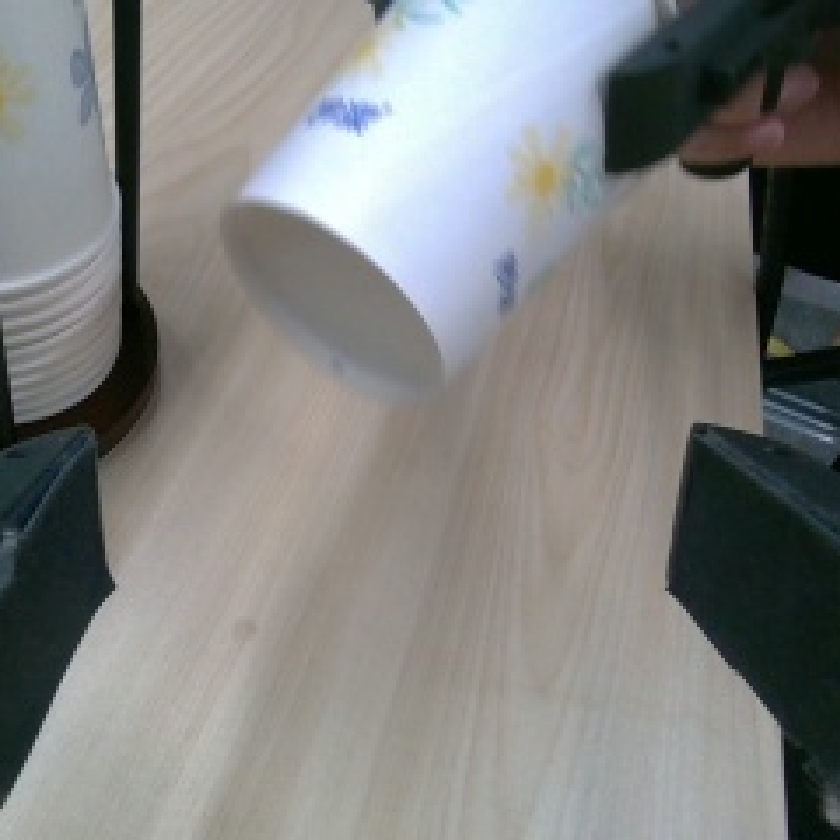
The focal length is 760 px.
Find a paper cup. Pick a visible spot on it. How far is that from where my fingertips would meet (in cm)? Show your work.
Where the fingertips would meet: at (380, 470), depth: about 11.4 cm
Paper cup: at (421, 201), depth: about 12.9 cm
Forward = object depth - fingertip depth = 12.9 - 11.4 = 1.5 cm
Right of the fingertips: about 0.8 cm
Down from the fingertips: about -4.5 cm
Distance = sqrt(forward^2 + right^2 + down^2) = sqrt(1.5^2 + 0.8^2 + (-4.5)^2) = 4.8 cm
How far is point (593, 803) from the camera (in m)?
0.191
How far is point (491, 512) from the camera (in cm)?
24.1
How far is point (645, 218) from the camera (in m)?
0.369
